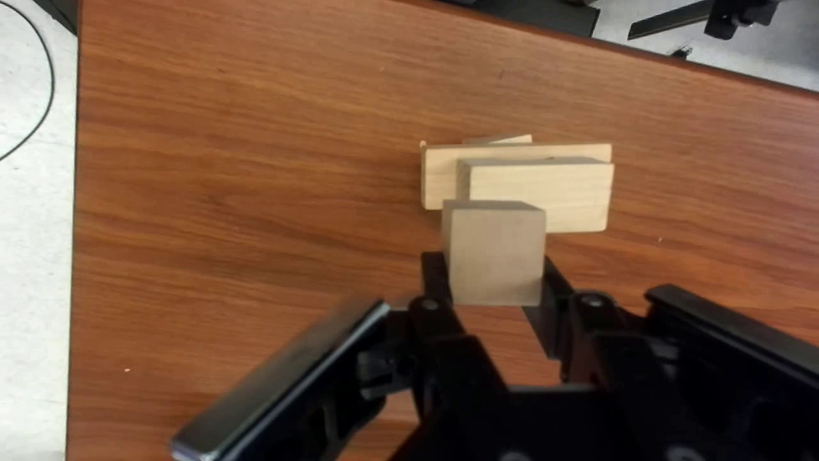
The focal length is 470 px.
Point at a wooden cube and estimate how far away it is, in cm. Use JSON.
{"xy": [493, 229], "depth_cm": 15.4}
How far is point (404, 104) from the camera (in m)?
0.268
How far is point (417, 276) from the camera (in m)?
0.298
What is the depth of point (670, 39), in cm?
109.0
